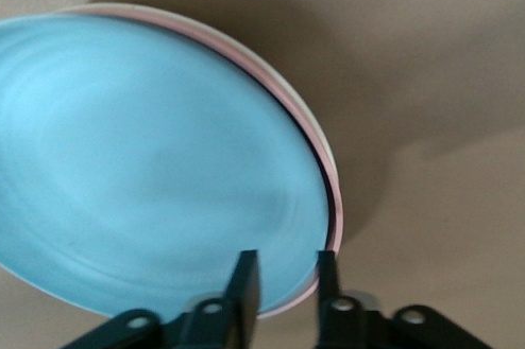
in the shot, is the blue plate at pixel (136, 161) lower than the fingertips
No.

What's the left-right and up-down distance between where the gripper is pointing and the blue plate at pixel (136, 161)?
That's 8.1 cm left and 3.3 cm up.

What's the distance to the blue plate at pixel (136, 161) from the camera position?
Depth: 21.1 cm.

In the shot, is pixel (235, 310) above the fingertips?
No.

